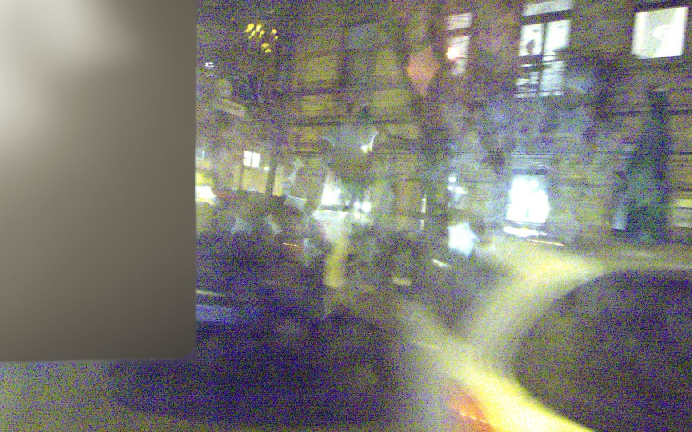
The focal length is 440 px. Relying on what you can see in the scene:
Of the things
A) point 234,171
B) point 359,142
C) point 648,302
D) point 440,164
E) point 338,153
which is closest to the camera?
point 648,302

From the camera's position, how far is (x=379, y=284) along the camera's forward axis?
846cm

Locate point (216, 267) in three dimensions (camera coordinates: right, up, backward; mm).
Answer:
(-937, -359, -3167)

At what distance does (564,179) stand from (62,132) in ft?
107

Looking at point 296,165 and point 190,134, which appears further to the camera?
point 296,165

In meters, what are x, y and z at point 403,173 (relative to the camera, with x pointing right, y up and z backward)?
(1.65, 1.17, -12.60)

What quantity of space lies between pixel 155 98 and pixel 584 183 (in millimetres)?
9711

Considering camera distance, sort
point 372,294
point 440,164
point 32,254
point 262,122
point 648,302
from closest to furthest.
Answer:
point 648,302 < point 32,254 < point 372,294 < point 440,164 < point 262,122

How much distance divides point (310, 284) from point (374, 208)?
976 centimetres

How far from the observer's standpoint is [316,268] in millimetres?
3591

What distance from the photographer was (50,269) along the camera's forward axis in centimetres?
439

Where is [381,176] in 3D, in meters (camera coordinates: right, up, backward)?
(1.05, 1.12, -12.98)

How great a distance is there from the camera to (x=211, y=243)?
10.5 ft

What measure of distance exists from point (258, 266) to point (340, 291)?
5.35 metres

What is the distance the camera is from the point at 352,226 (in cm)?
881

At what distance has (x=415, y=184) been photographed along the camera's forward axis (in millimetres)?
12375

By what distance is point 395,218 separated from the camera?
12628 mm

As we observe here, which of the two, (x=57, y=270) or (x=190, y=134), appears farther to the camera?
(x=190, y=134)

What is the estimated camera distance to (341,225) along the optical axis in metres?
8.64

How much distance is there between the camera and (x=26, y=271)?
4344mm

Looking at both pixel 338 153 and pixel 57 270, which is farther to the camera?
pixel 338 153

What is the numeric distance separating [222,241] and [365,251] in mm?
5526

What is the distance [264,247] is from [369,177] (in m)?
8.09
